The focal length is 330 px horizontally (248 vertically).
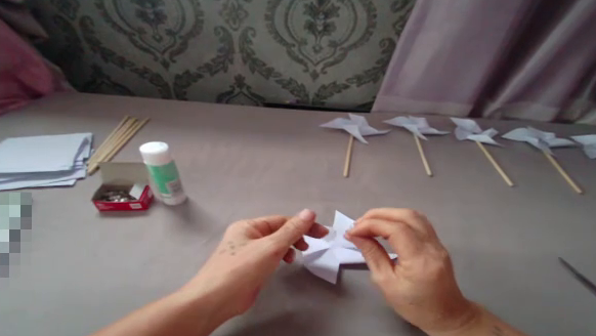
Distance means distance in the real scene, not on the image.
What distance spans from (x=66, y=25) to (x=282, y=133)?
0.604 meters

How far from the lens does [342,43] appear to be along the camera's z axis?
72.6 cm

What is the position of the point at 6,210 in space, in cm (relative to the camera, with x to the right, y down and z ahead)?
(-32.9, 6.4, 37.1)

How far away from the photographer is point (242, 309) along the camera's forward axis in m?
0.230

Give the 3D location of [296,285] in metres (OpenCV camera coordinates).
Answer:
(-0.001, 0.146, 0.294)

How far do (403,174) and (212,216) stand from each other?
0.935 feet

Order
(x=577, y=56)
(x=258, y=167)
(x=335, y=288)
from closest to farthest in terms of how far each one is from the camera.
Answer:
1. (x=335, y=288)
2. (x=258, y=167)
3. (x=577, y=56)

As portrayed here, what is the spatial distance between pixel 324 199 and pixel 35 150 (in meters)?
0.417

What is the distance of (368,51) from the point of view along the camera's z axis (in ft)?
2.401

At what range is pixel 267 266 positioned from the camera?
0.232 metres

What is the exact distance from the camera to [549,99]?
0.682 meters

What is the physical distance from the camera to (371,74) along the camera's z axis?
0.763 meters

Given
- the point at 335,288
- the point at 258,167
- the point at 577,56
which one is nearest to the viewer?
the point at 335,288

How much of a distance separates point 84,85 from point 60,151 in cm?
52.5

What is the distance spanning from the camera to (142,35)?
2.491 feet

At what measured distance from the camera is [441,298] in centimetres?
22.0

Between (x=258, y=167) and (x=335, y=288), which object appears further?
(x=258, y=167)

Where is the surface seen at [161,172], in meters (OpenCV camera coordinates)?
(-0.147, 0.007, 0.356)

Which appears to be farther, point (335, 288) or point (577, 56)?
point (577, 56)

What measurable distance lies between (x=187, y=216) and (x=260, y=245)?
7.09 inches

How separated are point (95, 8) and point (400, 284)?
0.883 meters

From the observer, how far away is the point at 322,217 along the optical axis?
0.388 meters
